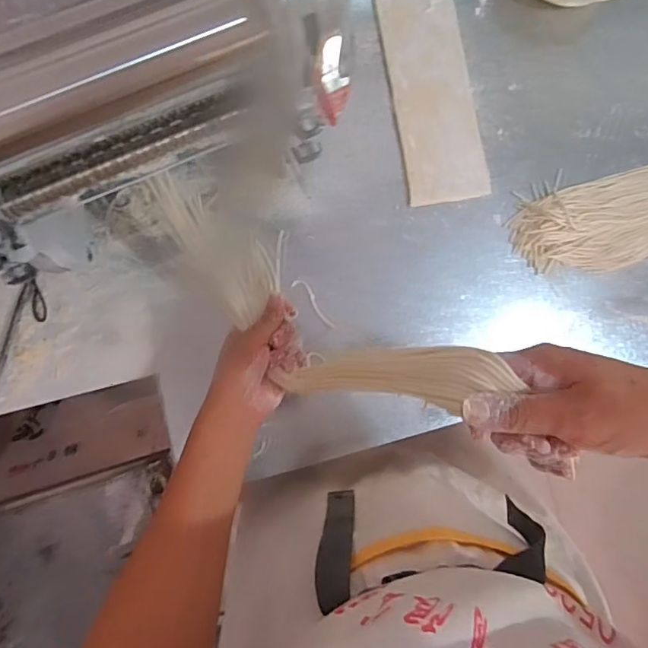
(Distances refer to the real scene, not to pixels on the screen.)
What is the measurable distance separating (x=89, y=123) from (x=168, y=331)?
12.39 inches

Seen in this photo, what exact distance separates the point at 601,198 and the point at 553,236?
90 mm

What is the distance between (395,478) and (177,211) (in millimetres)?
427

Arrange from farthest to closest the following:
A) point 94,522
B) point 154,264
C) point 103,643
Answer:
point 94,522
point 154,264
point 103,643

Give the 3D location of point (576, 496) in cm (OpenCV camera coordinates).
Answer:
(86.6, 58.6, 181.1)

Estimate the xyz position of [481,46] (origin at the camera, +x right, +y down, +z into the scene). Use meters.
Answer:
(0.216, -0.384, 0.674)

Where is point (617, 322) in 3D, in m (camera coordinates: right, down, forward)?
(0.404, -0.004, 0.705)

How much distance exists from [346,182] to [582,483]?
1.550 meters

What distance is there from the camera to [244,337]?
0.552 meters

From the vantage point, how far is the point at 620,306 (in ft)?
2.310

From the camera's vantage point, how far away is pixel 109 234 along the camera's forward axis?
2.019ft

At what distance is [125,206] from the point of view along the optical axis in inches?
24.21

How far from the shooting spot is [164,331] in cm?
62.3

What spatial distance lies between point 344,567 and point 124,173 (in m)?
0.395

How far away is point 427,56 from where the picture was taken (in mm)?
663

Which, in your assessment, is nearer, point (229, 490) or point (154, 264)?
point (229, 490)

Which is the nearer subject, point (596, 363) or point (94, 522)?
point (596, 363)

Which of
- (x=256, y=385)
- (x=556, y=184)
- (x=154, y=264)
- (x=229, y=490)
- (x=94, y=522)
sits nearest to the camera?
(x=229, y=490)

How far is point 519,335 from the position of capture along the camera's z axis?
26.81 inches

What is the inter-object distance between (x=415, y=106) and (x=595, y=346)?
40.9 centimetres

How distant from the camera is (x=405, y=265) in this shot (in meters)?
0.663

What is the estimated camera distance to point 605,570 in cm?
176.6
